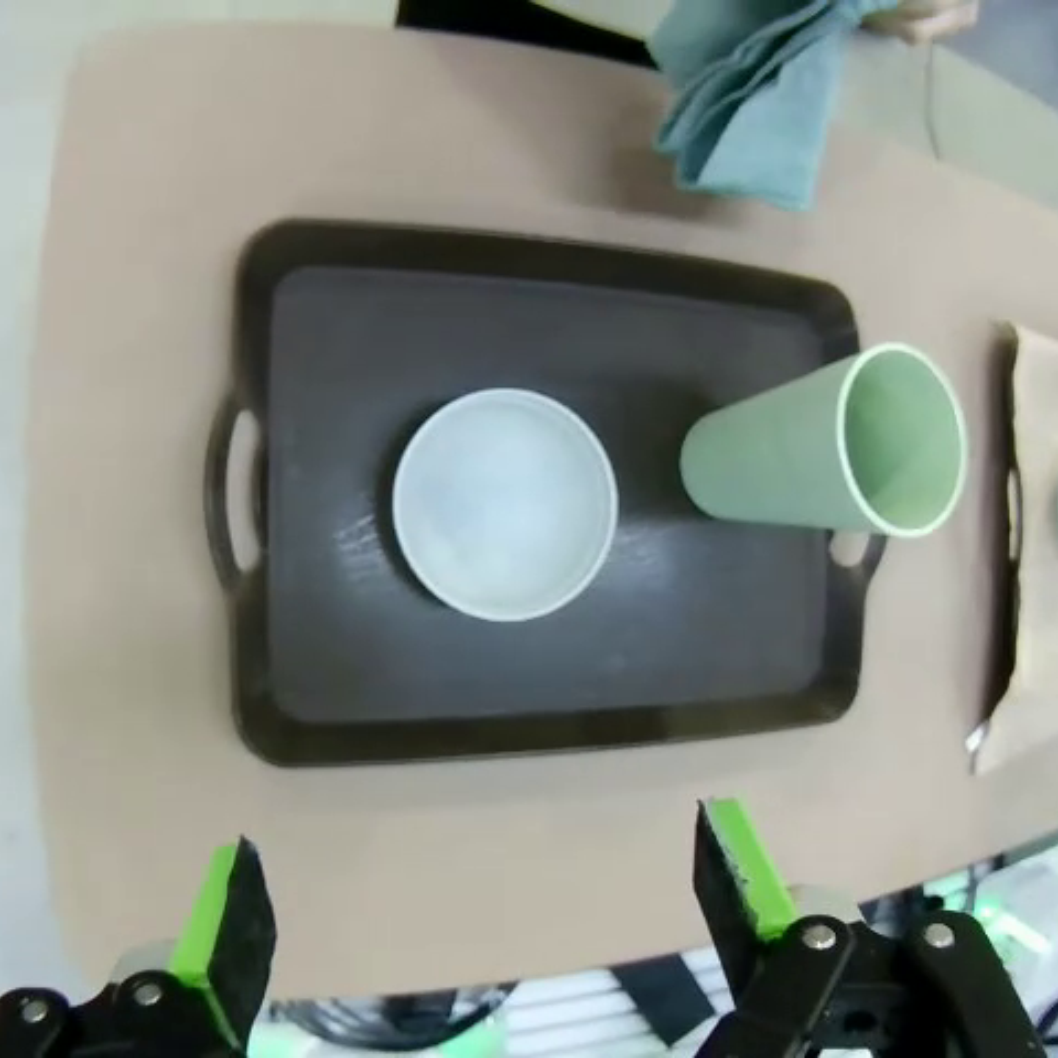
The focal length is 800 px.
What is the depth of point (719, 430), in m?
0.451
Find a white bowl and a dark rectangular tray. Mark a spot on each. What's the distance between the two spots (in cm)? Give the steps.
White bowl: at (505, 483), depth ~ 44.7 cm
Dark rectangular tray: at (710, 629), depth ~ 51.2 cm
Gap in the image plane ~ 17.2 cm
Depth gap = 51.2 - 44.7 = 6.5 cm
Distance = sqrt(gap in the image plane**2 + depth gap**2) = sqrt(17.2**2 + 6.5**2) = 18.4 cm
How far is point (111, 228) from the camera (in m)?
0.398
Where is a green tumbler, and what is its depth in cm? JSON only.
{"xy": [891, 479], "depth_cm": 38.1}
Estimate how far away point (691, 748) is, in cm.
51.6
